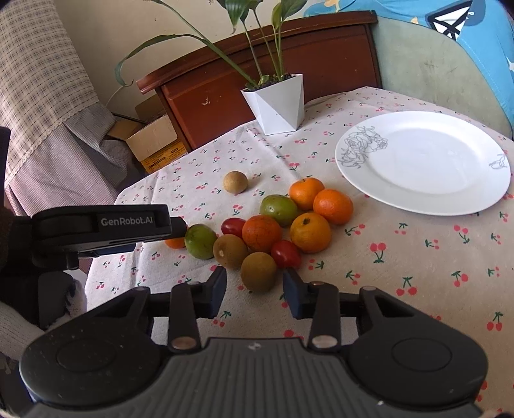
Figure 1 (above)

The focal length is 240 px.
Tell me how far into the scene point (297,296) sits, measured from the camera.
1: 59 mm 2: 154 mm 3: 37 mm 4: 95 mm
4

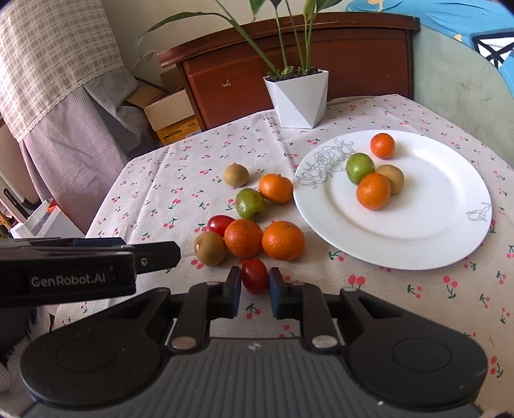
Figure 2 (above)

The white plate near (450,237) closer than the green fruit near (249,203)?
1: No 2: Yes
2

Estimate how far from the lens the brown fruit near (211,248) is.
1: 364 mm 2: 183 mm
2

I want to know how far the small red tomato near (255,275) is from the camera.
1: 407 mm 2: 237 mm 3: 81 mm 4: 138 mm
4

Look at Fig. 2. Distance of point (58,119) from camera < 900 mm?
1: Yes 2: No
1

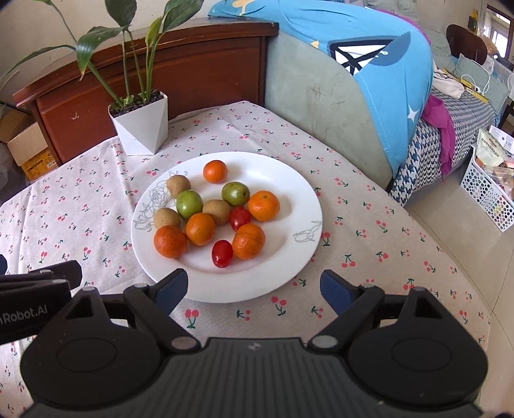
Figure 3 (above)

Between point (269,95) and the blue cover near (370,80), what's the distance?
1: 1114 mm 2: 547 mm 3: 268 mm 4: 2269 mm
3

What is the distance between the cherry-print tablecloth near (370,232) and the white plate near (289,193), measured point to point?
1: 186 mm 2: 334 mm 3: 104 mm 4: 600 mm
3

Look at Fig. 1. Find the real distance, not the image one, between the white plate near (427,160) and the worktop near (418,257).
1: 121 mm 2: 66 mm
1

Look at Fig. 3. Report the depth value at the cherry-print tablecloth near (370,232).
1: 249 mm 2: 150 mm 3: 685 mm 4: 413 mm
1

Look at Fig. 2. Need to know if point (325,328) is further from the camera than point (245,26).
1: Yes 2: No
2

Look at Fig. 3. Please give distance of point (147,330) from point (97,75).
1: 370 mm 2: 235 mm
1

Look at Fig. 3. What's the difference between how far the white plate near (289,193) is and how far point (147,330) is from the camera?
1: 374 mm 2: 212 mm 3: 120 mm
2

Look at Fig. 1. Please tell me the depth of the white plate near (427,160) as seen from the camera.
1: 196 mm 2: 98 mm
1

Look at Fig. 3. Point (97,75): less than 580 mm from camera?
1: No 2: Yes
2

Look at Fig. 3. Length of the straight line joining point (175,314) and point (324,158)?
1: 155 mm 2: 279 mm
2

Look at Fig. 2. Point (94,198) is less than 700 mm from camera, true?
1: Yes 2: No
1

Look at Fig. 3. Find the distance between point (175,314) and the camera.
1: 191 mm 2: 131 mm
1

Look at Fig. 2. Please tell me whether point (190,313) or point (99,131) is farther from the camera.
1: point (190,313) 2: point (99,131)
2

